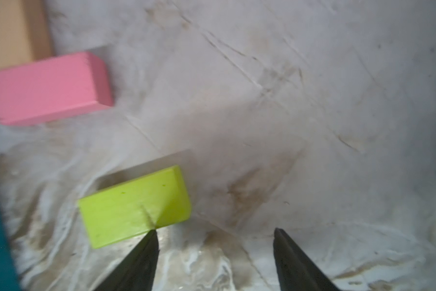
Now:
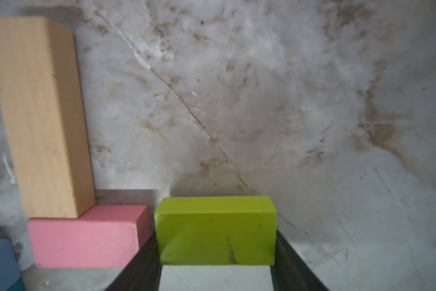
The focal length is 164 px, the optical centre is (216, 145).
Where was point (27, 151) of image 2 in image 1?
out of view
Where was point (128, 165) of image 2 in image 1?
[82, 25]
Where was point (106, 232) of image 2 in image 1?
[60, 69]
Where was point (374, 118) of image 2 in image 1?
out of view
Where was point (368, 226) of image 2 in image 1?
[314, 38]
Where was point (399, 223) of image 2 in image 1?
[341, 29]
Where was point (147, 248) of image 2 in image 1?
on the gripper
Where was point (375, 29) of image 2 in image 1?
out of view
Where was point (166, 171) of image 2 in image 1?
[117, 24]
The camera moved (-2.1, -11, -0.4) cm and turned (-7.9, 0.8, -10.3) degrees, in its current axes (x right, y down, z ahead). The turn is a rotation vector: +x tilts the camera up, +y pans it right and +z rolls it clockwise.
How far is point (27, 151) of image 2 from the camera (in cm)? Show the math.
Same point in image 1: out of view, so can't triangulate
Depth by eye: about 8.1 cm
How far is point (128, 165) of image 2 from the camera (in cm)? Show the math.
Same point in image 1: (82, 25)
Lens distortion: small, but non-square pixels can throw off triangulation
Depth by eye: about 9.5 cm
